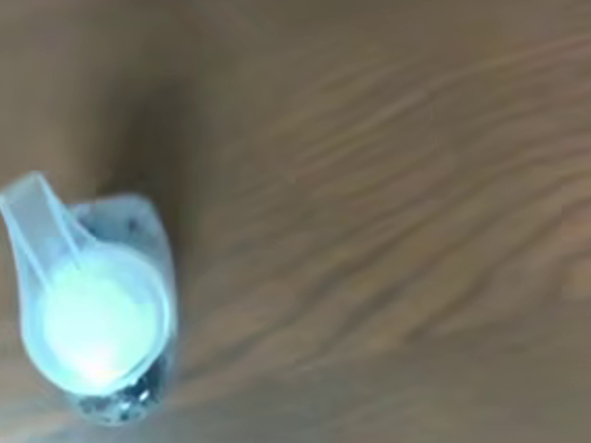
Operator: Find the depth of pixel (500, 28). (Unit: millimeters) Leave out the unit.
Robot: 362
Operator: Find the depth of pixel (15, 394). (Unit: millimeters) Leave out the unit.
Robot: 303
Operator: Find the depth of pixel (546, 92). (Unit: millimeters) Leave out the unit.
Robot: 364
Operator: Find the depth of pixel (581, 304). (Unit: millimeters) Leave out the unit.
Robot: 361
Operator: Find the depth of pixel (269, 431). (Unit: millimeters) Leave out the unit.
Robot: 326
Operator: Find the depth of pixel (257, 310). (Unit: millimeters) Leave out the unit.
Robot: 329
